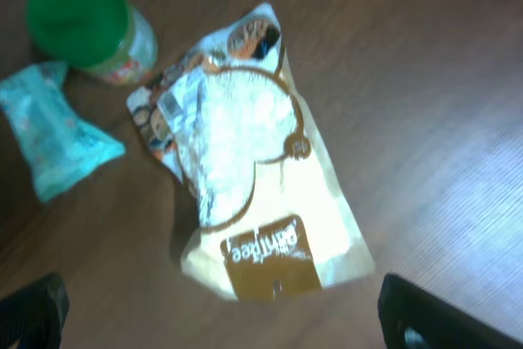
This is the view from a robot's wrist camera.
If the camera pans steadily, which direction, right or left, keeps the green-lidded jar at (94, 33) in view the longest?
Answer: left
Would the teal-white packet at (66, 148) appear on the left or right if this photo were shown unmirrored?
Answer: left
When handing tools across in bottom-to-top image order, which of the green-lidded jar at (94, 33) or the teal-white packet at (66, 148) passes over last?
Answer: the green-lidded jar
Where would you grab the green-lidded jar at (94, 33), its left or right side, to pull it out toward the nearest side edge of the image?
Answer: left
